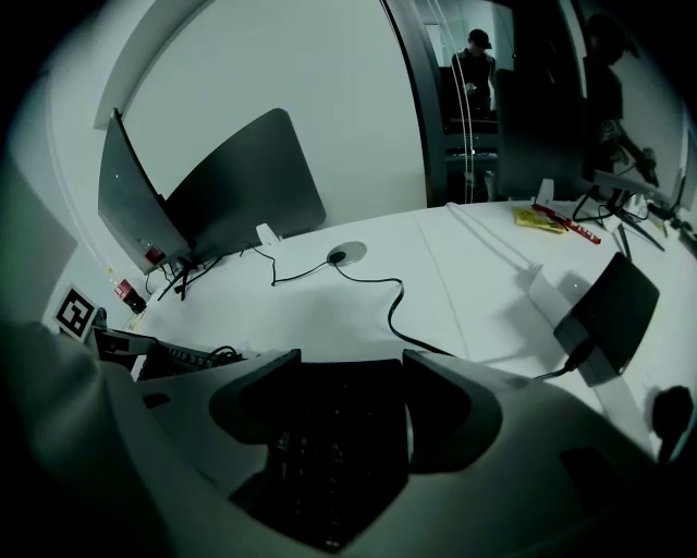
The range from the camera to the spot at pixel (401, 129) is 0.348m.
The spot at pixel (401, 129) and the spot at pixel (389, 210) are 0.242m apart.
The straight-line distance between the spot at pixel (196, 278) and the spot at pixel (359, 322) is 0.556m.
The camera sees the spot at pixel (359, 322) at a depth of 0.160m.
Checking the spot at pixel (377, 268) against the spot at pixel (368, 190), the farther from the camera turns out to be the spot at pixel (368, 190).
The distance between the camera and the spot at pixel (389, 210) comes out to 0.504m.
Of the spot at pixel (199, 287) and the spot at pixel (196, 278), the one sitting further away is the spot at pixel (196, 278).
